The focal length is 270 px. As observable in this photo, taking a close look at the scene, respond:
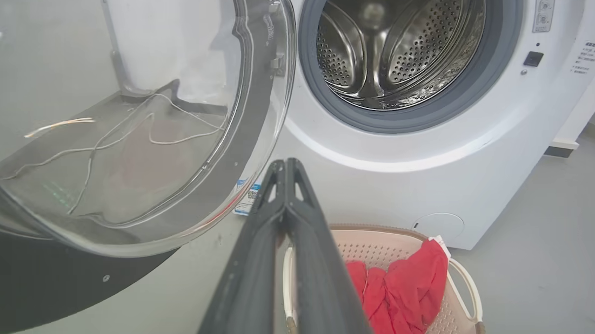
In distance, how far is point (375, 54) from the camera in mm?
783

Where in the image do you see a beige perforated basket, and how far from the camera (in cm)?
[454,324], 44.0 cm

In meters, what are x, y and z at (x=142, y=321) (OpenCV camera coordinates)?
(-0.297, 0.297, 0.505)

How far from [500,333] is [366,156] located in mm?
453

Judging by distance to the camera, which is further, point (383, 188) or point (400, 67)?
point (400, 67)

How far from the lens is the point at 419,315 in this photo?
0.470 meters

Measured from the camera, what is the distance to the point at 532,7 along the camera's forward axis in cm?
36.2

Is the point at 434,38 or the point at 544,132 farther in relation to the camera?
the point at 434,38

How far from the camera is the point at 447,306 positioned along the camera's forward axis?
0.468 m

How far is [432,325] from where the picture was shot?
490mm

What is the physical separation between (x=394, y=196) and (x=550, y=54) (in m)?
0.358

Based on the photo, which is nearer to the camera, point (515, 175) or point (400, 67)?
point (515, 175)

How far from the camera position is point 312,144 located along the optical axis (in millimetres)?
538

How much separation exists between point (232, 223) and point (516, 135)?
0.642 metres

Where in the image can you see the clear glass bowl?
(108, 99)

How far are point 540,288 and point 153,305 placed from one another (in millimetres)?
866

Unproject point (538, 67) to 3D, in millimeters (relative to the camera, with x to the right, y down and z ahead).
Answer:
(386, -159, 407)

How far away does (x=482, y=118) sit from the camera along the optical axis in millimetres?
473

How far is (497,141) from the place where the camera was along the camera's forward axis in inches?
18.65
